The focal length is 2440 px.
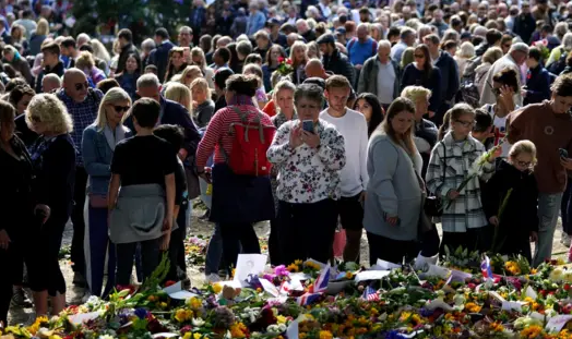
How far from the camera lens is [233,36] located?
172 ft

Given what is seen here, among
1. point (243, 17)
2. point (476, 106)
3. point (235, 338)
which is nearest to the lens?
point (235, 338)

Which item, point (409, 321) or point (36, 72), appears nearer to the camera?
point (409, 321)

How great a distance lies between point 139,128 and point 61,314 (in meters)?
4.07

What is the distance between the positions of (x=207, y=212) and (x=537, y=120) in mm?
5695

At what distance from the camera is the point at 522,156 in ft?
59.9

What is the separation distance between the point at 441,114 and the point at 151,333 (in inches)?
749

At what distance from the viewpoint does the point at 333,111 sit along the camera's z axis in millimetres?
19086

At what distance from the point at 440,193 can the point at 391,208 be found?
0.57m

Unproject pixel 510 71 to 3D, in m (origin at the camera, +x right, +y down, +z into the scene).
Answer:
(2.03, -0.89, 22.07)

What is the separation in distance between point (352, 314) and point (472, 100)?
14.8 metres

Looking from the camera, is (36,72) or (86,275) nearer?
(86,275)

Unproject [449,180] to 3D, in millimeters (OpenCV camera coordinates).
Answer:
(1208, 81, 18060)

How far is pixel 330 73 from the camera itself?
98.5 ft

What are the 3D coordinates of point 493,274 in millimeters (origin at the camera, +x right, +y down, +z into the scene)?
(1297, 654, 15222)

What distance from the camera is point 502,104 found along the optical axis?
22562 millimetres

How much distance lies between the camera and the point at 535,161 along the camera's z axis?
60.5ft

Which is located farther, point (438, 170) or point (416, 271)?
point (438, 170)

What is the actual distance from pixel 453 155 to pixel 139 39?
35188 millimetres

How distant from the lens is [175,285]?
13.9 metres

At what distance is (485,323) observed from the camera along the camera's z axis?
12.9 m

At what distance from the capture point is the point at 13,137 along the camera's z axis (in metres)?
16.4

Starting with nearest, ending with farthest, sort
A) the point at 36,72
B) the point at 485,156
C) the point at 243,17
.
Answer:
the point at 485,156, the point at 36,72, the point at 243,17
